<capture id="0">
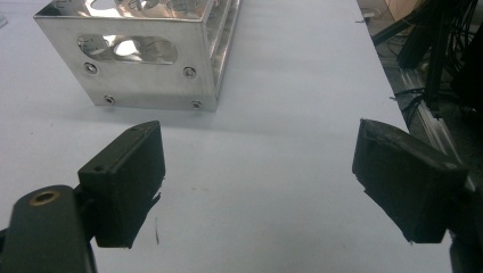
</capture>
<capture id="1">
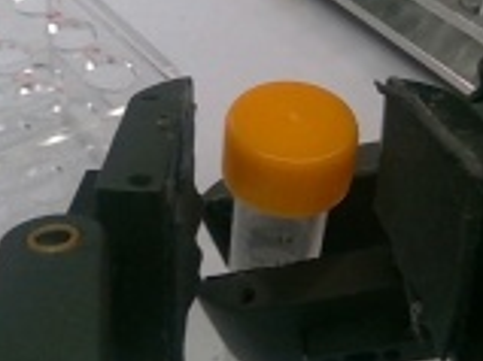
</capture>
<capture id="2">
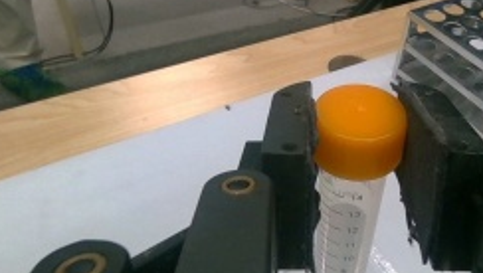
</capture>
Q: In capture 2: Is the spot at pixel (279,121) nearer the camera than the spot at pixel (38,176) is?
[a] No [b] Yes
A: b
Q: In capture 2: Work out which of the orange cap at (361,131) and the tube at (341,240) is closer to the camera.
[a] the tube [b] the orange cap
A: b
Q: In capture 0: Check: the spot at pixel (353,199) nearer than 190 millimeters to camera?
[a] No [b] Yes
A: b
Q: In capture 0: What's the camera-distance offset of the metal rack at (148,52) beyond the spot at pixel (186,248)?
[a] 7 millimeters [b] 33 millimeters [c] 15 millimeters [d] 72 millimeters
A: b
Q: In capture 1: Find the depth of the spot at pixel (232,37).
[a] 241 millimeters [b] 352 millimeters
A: b
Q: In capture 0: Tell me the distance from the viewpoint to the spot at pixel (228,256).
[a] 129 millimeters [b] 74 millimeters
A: a
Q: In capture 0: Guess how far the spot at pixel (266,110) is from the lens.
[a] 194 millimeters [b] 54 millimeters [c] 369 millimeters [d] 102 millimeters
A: a
